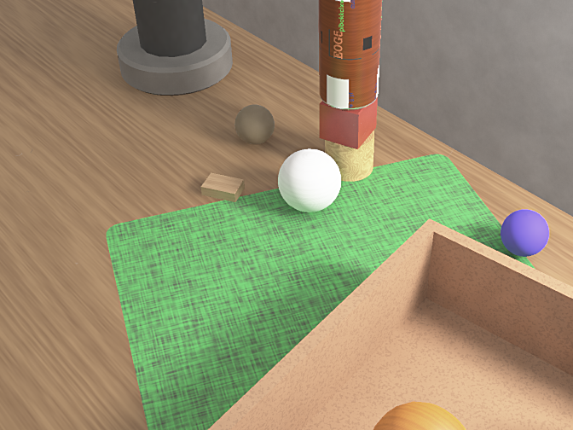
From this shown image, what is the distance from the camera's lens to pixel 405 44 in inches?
52.07

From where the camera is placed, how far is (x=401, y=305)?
61.3 cm

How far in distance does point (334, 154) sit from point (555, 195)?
1.904 ft

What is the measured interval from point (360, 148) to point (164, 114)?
23.6 cm

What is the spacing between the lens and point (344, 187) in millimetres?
767

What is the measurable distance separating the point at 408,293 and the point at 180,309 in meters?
0.183

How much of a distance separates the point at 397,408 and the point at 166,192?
375 mm

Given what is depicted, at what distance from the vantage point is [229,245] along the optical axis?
2.333 ft

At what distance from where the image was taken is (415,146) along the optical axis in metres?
0.813

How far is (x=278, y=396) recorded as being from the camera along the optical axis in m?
0.511

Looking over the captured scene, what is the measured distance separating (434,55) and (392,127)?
487 millimetres

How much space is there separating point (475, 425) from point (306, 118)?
0.403m

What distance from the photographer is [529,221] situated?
2.174 ft

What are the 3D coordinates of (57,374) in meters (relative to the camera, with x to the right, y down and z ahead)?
(-0.170, 0.118, 0.611)

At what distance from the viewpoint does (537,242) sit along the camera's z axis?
662 millimetres

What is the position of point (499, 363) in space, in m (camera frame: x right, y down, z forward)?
(0.158, 0.110, 0.598)

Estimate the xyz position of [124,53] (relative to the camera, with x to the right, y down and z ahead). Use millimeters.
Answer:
(-179, -178, 902)

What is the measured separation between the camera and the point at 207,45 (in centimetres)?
91.0
